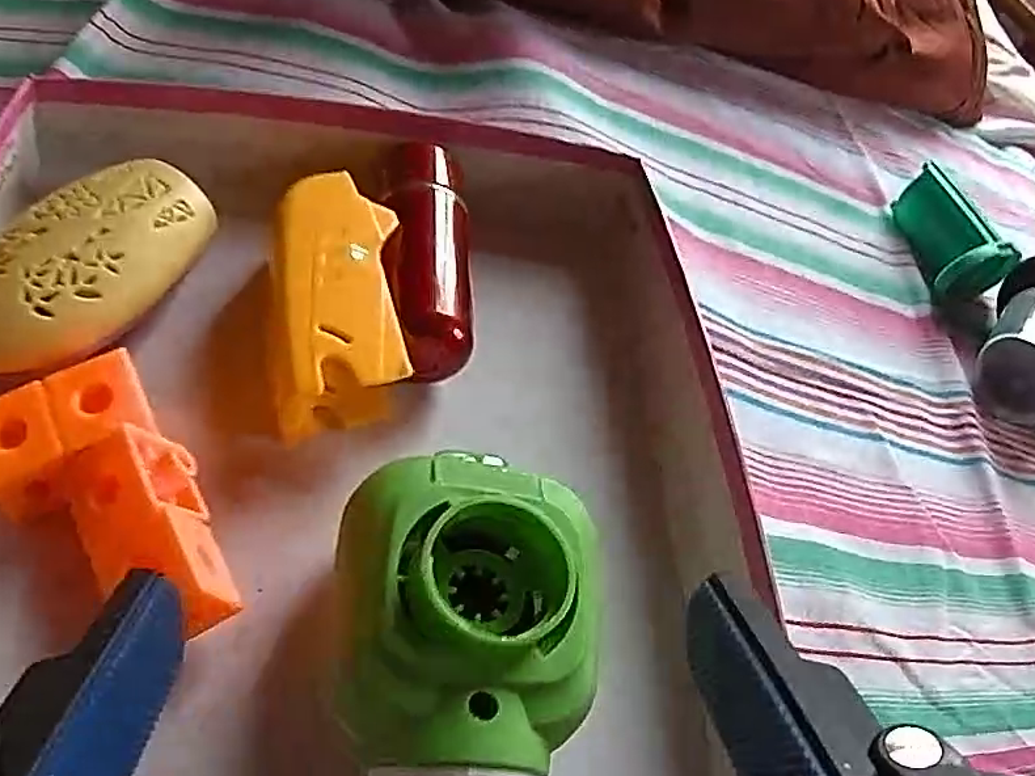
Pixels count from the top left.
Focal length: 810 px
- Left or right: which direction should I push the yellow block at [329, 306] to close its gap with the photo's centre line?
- right
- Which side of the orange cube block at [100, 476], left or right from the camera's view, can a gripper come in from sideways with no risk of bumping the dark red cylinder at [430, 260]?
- left
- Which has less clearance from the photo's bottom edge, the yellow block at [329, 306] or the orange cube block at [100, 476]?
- the orange cube block
